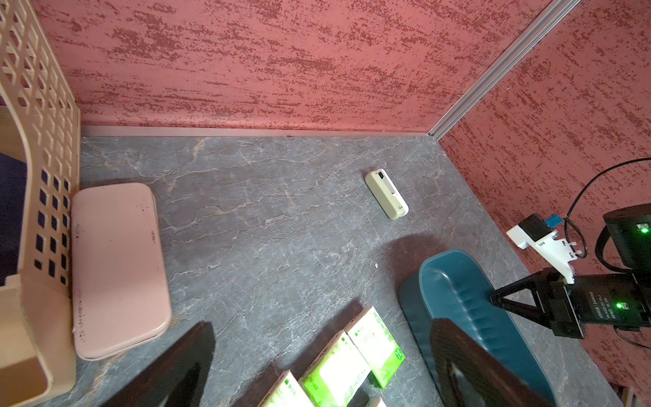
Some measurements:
The end effector reaches the green packet near (x=367, y=331) with its fingertips after moving 6 centimeters to the right, 19 centimeters down and 13 centimeters forward.
To center on the slim pink case near (x=120, y=293), the arm must translate left.
The left-right offset of the dark teal storage box near (x=448, y=290) with respect to the end effector is 24 centimeters to the right.
Along where the gripper points, the separation between its tips and the dark teal storage box near (x=448, y=290) is 25 centimeters.
